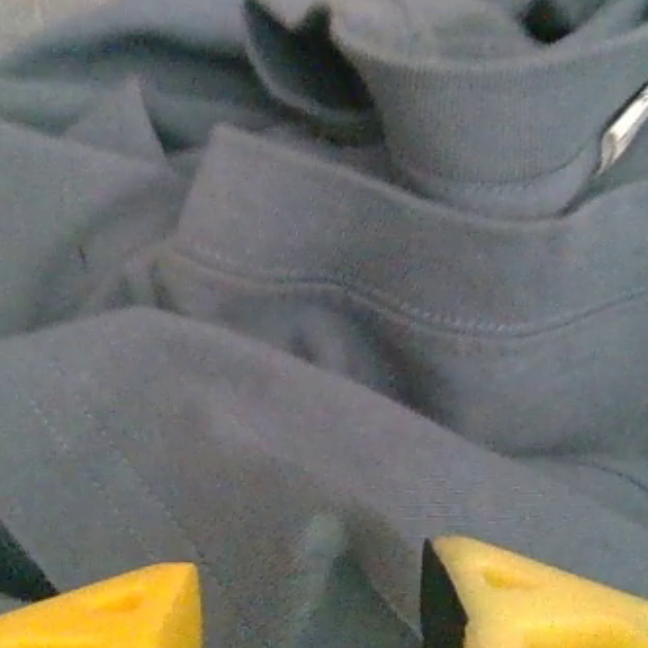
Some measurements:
**From the point of view of a person staring straight into this camera, is the ribbed collar toward their right or left?**
Left.

**If this photo were printed as a transparency, would the ribbed collar appear on the right or left when viewed face-up?**
Right.

